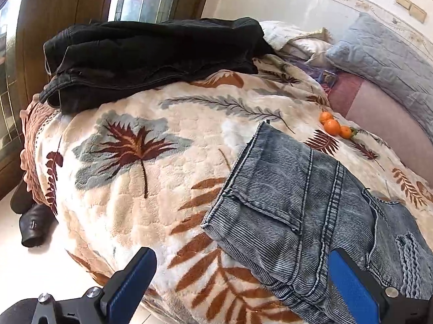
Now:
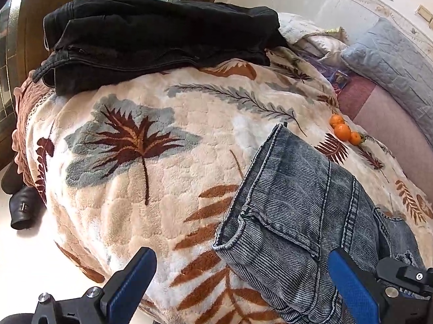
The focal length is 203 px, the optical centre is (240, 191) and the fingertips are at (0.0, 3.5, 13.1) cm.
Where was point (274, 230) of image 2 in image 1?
[253, 207]
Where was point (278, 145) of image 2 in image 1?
[261, 138]
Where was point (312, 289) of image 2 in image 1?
[293, 259]
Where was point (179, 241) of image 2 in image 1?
[174, 227]
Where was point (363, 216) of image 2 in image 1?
[349, 195]
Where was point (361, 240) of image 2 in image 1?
[347, 215]
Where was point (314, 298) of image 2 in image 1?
[295, 267]
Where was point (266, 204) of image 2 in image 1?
[248, 186]
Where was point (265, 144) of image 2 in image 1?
[250, 141]
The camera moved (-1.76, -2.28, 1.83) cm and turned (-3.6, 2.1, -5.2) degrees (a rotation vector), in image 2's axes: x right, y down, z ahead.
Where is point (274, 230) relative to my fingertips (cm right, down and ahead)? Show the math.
Match in image 1: (253, 207)
Lens distortion: small
With the camera's turn undone = (253, 207) rotated by (3.6, -2.1, 5.2) degrees = (245, 195)
Disparity in y = 195 - 230 = -35 px
Pixels from centre = 195 - 191 = 4 px
Depth = (focal length × move down - pixels from centre × move ahead) / disparity = (203 × (-2.28) - 4 × 1.83) / (-35) = (-462.84 - 7.32) / (-35) = -470.16 / (-35) = 13.4 cm
Right of the camera = (x - centre x) × depth / focal length = (274 - 240) × 13.4 / 203 = 2.2 cm
Down from the camera = (y - centre y) × depth / focal length = (230 - 191) × 13.4 / 203 = 2.6 cm
From the fingertips = (right, down, depth) - fingertips = (2.2, 2.6, 13.4) - (0.0, 3.5, 13.1) = (2.2, -0.9, 0.3) cm
Between the fingers? maybe
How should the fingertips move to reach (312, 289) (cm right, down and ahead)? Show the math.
Match in image 1: (293, 259)
Lens distortion: too large to triangulate
Depth ≈ 11.3 cm
Right of the camera ≈ 4.6 cm
Down from the camera ≈ 6.3 cm
From the fingertips = (right, down, depth) - fingertips = (4.6, 6.3, 11.3) - (0.0, 3.5, 13.1) = (4.6, 2.8, -1.8) cm
Between the fingers? no
